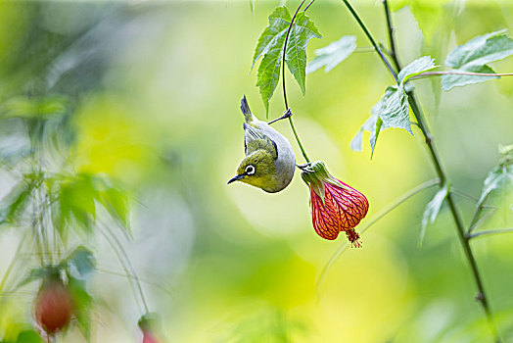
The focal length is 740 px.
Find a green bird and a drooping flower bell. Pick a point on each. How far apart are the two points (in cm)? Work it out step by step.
Green bird: at (264, 154), depth ≈ 34.9 cm
Drooping flower bell: at (334, 204), depth ≈ 37.8 cm
Difference across the image ≈ 4.3 cm
Depth difference = 37.8 - 34.9 = 2.9 cm
Total distance = √(difference across the image² + depth difference²) = √(4.3² + 2.9²) = 5.2 cm
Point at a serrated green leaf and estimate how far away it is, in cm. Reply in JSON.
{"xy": [276, 50], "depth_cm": 36.3}
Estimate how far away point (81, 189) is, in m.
0.546
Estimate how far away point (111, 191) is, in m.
0.557
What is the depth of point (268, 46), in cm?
36.5
